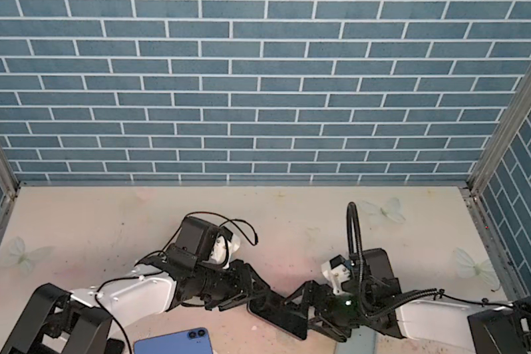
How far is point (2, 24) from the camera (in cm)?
94.9
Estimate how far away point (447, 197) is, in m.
1.225
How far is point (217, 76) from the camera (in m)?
1.035
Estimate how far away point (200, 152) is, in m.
1.195
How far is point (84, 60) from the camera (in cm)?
101.2
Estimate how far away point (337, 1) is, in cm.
91.4
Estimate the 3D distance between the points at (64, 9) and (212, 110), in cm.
35.8
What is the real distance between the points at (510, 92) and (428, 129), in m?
0.181
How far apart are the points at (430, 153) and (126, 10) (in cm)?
77.3
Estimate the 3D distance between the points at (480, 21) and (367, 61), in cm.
21.9
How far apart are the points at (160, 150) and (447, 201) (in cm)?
72.5
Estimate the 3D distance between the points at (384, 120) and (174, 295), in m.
0.692
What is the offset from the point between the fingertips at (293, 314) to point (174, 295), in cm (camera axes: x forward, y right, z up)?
-25.1, -20.8, 7.2
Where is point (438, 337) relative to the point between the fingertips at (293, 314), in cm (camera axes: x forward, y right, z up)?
-32.1, 14.6, 2.7
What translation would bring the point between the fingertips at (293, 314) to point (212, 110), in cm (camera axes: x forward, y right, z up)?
13.8, -16.3, 43.3
